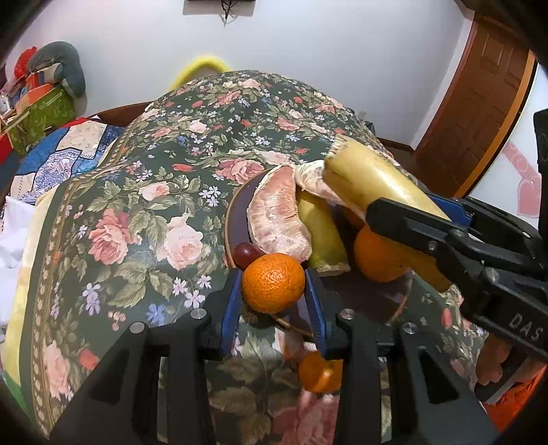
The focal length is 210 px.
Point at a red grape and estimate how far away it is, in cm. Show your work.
Pixel: (246, 254)
Edges: (235, 262), (255, 246)
Size in pixels = sqrt((255 - 235)**2 + (262 - 246)**2) = 26 px
Actual size ~ 1.9 cm
Depth = focal length * actual size / size in pixels = 210 * 1.9 / 26 = 15.3 cm
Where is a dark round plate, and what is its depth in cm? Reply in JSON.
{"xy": [236, 202], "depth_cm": 19.1}
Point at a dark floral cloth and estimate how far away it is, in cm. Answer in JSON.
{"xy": [144, 212], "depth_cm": 16.7}
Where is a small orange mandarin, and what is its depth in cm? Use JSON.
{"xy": [273, 283], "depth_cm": 10.3}
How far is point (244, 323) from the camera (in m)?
0.14
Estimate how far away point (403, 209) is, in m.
0.08
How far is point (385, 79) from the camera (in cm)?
125.7
